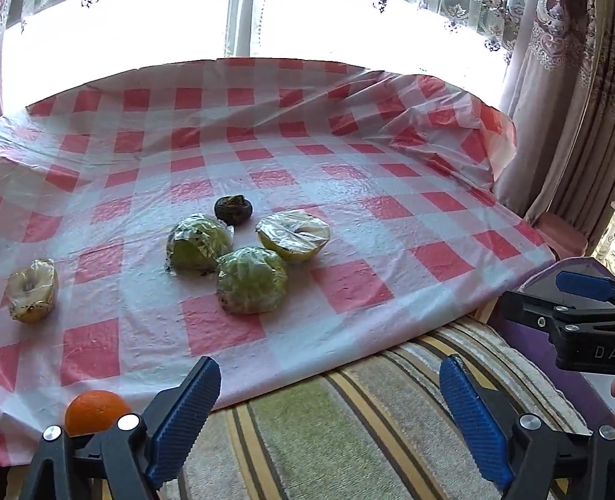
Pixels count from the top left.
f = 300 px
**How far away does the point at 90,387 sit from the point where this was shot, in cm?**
The depth is 15.9cm.

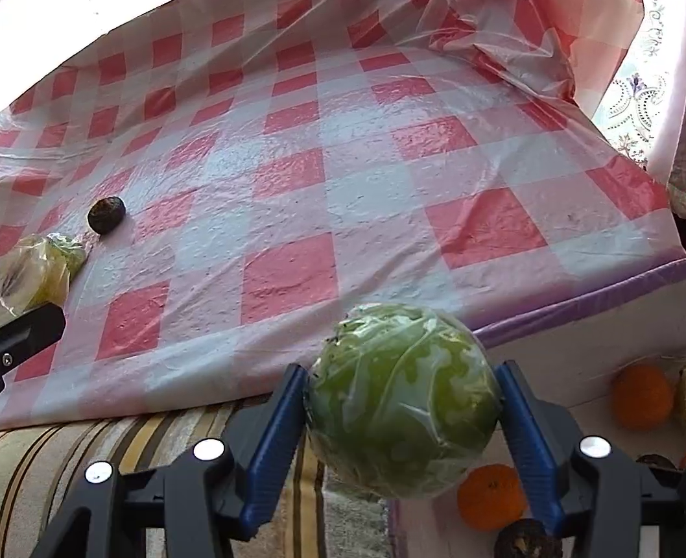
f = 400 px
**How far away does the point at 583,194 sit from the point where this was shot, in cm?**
The depth is 21.0cm.

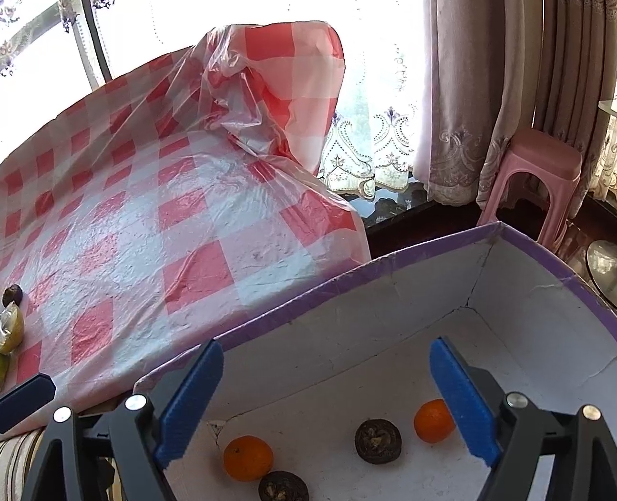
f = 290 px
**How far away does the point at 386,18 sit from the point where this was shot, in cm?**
The depth is 68.1cm.

